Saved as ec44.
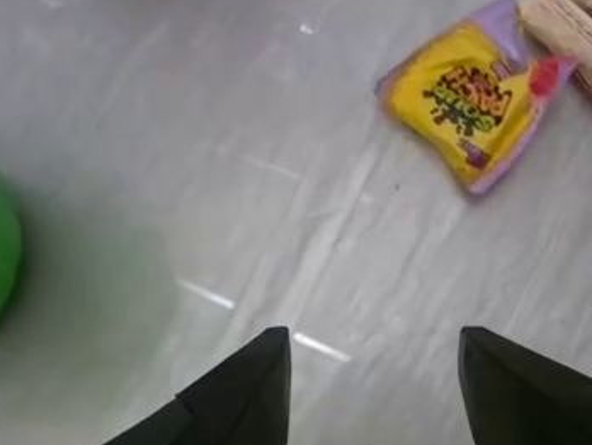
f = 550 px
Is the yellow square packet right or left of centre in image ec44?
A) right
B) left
A) right
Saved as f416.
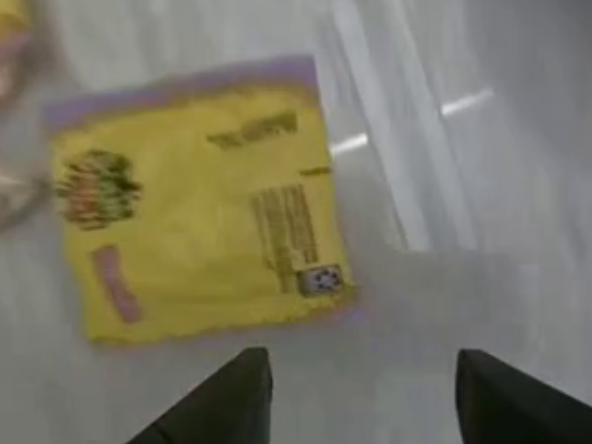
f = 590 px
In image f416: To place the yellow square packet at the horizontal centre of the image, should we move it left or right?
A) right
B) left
A) right
